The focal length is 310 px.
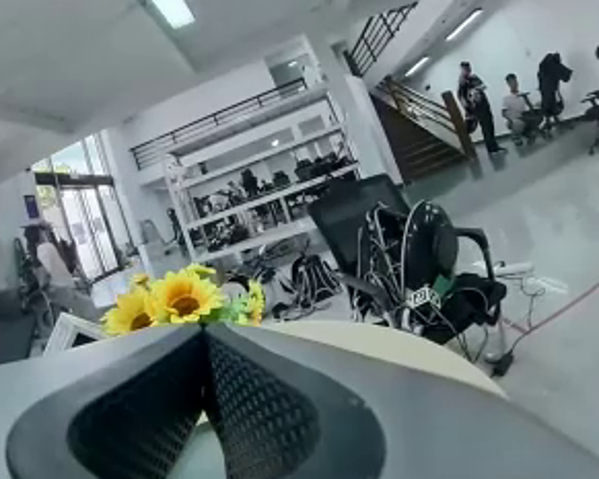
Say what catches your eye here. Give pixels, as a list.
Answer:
- flowers (180, 299)

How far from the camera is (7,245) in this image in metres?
3.279

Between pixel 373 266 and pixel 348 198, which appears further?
pixel 348 198

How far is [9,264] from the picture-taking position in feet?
10.681

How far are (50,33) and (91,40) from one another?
40.2 cm

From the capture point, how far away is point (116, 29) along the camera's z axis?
6.346ft

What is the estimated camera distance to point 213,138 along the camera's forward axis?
10.382 feet

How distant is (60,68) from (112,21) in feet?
2.625

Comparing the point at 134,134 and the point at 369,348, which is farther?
the point at 134,134

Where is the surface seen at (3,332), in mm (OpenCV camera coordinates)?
(-1497, 597, 1183)

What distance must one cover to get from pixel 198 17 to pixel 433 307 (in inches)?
115.86

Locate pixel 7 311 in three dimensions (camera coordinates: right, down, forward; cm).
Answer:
(-148.3, 48.0, 119.8)

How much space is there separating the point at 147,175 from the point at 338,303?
12.222 ft

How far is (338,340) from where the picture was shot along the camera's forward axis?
2.252 ft

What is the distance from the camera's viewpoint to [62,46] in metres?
1.758

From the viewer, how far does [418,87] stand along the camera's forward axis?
6078mm

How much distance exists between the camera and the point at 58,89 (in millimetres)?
2328

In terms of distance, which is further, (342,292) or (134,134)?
(134,134)
